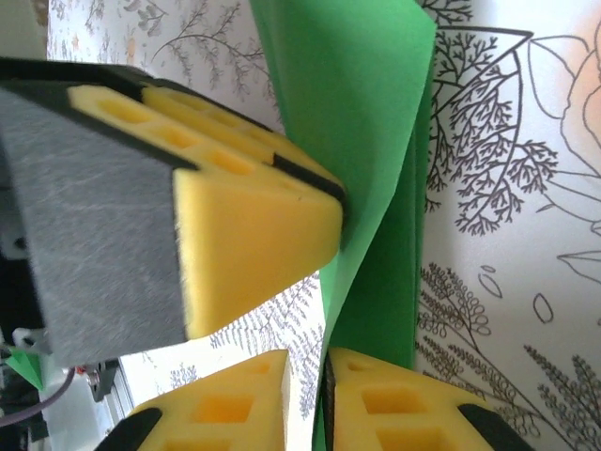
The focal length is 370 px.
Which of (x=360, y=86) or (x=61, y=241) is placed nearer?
(x=61, y=241)

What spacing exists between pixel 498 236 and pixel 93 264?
0.263ft

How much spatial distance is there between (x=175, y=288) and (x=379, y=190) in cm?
5.1

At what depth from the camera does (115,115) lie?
0.07 metres

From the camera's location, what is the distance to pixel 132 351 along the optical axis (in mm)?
75

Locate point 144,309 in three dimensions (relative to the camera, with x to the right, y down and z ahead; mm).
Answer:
(-31, 16, 71)

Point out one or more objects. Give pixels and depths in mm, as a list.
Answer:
- paper [366, 141]: 92 mm

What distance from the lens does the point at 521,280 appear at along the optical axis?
2.87 inches

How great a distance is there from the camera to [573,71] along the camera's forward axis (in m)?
0.06

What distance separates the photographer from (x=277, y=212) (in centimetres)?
7.3

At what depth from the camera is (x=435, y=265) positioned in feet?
0.28

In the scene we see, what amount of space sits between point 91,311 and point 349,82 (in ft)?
0.26

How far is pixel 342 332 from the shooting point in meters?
0.10

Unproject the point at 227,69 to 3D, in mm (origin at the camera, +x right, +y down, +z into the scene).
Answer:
(-30, -62, 146)

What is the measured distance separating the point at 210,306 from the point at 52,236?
3.2 centimetres

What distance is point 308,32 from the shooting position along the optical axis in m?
0.10

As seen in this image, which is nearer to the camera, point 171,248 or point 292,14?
point 171,248

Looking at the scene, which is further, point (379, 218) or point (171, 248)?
point (379, 218)
